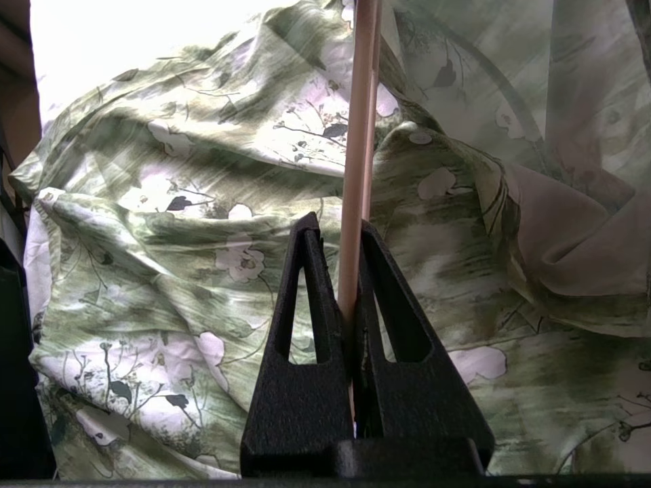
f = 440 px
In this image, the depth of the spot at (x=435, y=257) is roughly 292 mm.
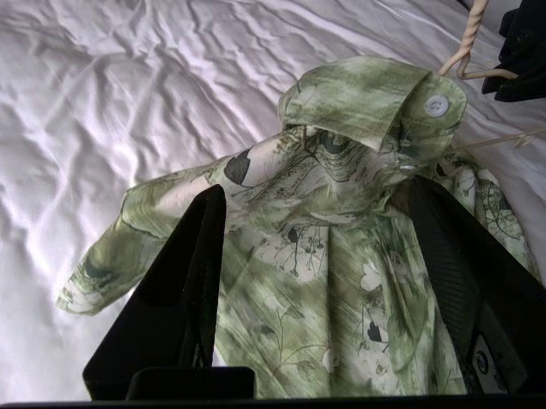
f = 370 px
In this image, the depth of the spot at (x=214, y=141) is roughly 526 mm.
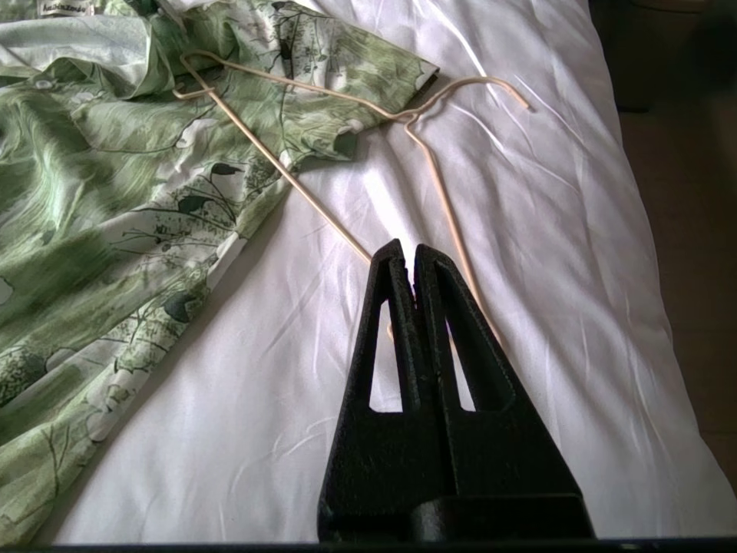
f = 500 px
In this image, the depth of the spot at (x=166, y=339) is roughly 299 mm.
